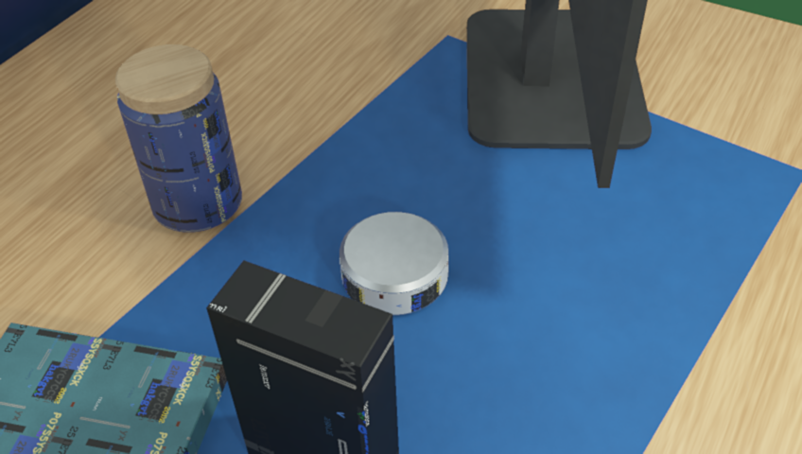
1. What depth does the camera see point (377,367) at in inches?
around 19.4 inches
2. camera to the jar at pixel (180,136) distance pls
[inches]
around 26.7 inches
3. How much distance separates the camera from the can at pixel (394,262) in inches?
around 26.9 inches
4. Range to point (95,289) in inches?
around 28.2 inches
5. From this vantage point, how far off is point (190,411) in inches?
around 23.9 inches
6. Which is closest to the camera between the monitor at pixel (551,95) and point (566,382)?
point (566,382)
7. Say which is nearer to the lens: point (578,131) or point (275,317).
point (275,317)
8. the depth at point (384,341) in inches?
around 19.3 inches
